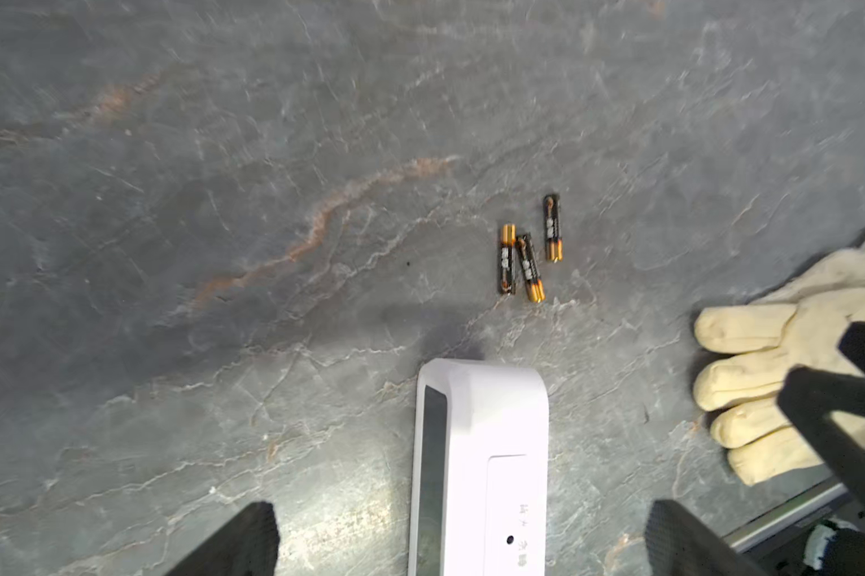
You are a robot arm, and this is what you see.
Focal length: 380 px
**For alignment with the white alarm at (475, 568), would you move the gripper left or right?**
right

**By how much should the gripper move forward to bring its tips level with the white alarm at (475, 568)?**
36mm

